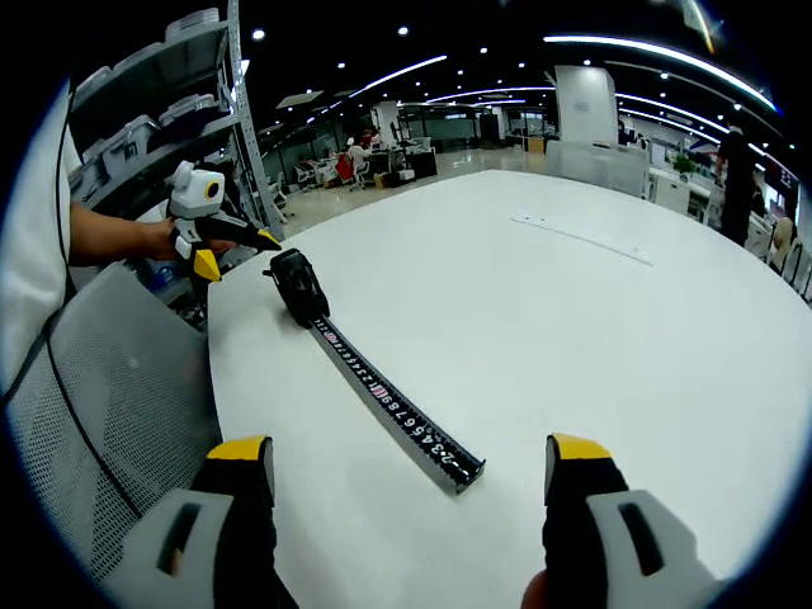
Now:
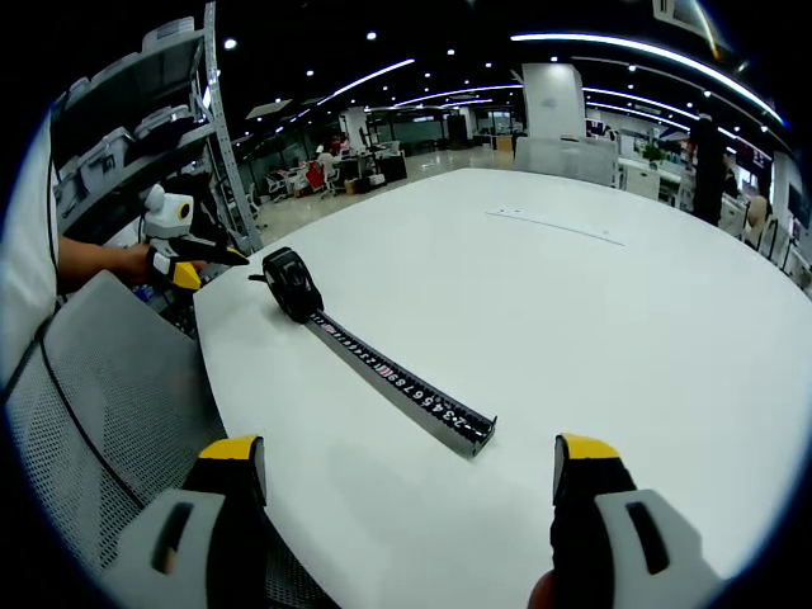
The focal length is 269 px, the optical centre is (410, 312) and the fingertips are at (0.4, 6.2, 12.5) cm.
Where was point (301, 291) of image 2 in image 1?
[306, 295]
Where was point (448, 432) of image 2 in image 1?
[434, 467]
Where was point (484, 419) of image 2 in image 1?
[472, 458]
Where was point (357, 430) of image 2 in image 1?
[345, 451]
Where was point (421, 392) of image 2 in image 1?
[413, 420]
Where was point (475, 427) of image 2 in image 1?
[463, 466]
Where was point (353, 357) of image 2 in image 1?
[350, 372]
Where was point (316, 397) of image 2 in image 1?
[310, 410]
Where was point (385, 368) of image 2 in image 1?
[380, 388]
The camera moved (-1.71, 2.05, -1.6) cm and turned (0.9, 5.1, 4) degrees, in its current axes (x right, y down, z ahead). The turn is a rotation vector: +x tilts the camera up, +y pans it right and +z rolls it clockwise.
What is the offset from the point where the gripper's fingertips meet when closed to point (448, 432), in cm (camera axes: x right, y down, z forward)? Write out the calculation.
Match in image 1: (434, 467)
Lens distortion: too large to triangulate
Depth by eye ≈ 17.2 cm
Right of the camera ≈ 2.6 cm
Down from the camera ≈ 8.3 cm
Offset = (right, down, depth) - fingertips = (2.6, 8.3, 17.2) - (0.4, 6.2, 12.5) = (2.2, 2.1, 4.7) cm
Between the fingers? no
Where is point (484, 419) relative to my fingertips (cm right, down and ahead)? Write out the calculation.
Match in image 1: (472, 458)
Lens distortion: too large to triangulate
Depth by eye ≈ 16.7 cm
Right of the camera ≈ 4.9 cm
Down from the camera ≈ 7.2 cm
Offset = (right, down, depth) - fingertips = (4.9, 7.2, 16.7) - (0.4, 6.2, 12.5) = (4.5, 1.0, 4.2) cm
Between the fingers? no
